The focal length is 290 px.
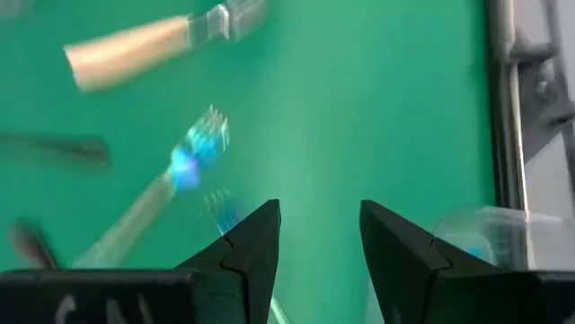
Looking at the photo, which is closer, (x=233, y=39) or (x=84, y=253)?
(x=84, y=253)

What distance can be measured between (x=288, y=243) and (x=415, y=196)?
0.157 meters

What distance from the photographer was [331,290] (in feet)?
0.978

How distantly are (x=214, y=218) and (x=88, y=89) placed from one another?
0.179 meters

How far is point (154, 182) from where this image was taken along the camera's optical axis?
0.931 feet

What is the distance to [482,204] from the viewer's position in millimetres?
349

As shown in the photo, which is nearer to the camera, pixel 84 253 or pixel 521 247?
pixel 84 253

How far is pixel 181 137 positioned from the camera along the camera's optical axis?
0.297 metres

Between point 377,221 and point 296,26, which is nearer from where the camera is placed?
point 377,221

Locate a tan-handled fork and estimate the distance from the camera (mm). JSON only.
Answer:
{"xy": [135, 49], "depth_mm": 303}

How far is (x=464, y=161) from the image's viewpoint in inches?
14.07

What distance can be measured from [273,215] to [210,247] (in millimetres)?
26

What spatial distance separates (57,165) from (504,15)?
0.552 meters

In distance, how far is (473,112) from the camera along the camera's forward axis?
375 millimetres

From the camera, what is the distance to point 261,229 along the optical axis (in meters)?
0.079

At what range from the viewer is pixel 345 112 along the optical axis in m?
0.341

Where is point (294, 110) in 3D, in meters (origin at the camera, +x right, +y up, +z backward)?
(0.006, 0.060, -0.328)

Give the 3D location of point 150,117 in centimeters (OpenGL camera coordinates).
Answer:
(-14.0, 4.7, -29.4)
